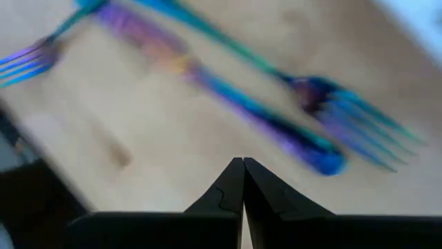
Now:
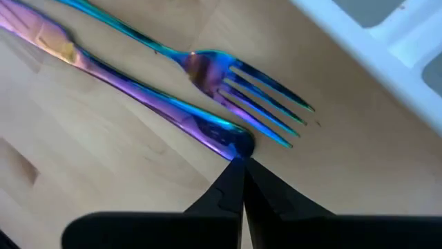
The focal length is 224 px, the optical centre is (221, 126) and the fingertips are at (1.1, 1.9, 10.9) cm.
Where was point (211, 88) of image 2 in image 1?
[314, 109]
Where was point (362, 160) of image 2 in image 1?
out of view
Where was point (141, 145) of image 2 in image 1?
[240, 153]
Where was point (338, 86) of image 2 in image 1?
out of view
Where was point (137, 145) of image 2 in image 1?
[236, 153]
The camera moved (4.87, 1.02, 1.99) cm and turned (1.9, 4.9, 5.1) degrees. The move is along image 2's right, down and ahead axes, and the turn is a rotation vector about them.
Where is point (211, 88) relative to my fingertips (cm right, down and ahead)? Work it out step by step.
Match in image 1: (314, 109)
Lens distortion: small
With the camera's turn undone = (314, 109) rotated by (-1.9, -4.9, -5.1) degrees = (291, 110)
Shift in x = 291 − 211 = 80 px
Pixels from centre = 291 − 221 = 70 px
Depth = (focal length × move right − pixels from centre × move ahead) ÷ shift = (224 × 4.87 − 70 × 1.99) ÷ 80 = (1090.88 − 139.3) ÷ 80 = 951.58 ÷ 80 = 11.9 cm
Right of the camera = (x − centre x) × depth ÷ focal length = (211 − 221) × 11.9 ÷ 224 = -0.5 cm
Down from the camera = (y − centre y) × depth ÷ focal length = (88 − 126) × 11.9 ÷ 224 = -2.0 cm
Offset = (right, down, depth) − fingertips = (-0.5, -2.0, 11.9) − (1.1, 1.9, 10.9) = (-1.6, -3.9, 1.0) cm
Between the fingers? no
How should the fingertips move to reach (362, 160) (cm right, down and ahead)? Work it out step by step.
Match in image 1: out of view, so can't triangulate
Estimated depth ≈ 10.7 cm
Right of the camera = (x − centre x) × depth ÷ focal length = (362 − 221) × 10.7 ÷ 224 = 6.7 cm
Down from the camera = (y − centre y) × depth ÷ focal length = (160 − 126) × 10.7 ÷ 224 = 1.6 cm
Offset = (right, down, depth) − fingertips = (6.7, 1.6, 10.7) − (1.1, 1.9, 10.9) = (5.6, -0.3, -0.2) cm
Between the fingers? no
